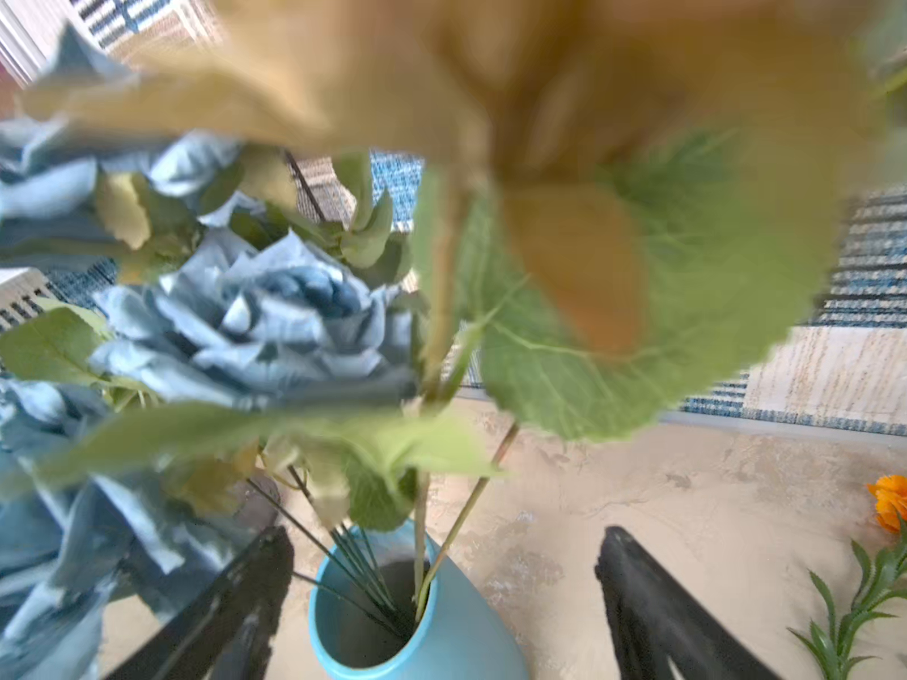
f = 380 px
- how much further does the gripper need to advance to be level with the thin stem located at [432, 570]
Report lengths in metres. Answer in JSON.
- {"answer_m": 0.050}
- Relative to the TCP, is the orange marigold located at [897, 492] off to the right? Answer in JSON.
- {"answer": true}
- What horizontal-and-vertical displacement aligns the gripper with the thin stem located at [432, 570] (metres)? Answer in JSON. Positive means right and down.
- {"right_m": -0.003, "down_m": 0.082}
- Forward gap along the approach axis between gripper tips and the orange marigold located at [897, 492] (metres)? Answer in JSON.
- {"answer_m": 0.154}
